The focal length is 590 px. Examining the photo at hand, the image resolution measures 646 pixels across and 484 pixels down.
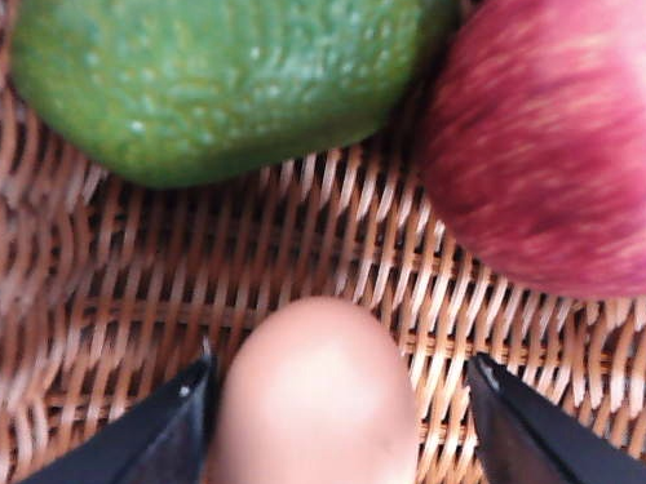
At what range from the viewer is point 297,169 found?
0.485 feet

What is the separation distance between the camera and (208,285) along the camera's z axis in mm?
147

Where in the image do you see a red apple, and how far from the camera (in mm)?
(591, 116), 85 mm

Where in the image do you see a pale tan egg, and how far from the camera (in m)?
(312,431), 0.109 m

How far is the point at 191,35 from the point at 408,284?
88 mm

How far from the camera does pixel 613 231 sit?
0.090 metres

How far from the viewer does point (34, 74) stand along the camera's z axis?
98 millimetres

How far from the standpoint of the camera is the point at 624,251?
0.091 m

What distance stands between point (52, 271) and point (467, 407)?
0.358ft

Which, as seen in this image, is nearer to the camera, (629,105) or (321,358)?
(629,105)

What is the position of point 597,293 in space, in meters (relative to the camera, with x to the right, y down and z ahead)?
(0.050, 0.009, 0.106)

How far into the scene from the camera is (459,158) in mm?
105

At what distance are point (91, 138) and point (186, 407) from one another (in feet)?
0.160

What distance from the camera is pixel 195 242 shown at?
144mm

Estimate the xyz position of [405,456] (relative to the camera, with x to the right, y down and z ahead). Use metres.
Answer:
(0.016, 0.042, 0.116)

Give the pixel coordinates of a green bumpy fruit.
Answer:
(230, 45)

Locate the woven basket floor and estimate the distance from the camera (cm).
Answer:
(113, 297), 14.3 cm

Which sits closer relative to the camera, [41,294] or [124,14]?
[124,14]

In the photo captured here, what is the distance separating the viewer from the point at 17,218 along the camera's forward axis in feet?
0.397

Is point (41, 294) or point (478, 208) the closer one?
point (478, 208)

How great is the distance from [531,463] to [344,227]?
76 millimetres
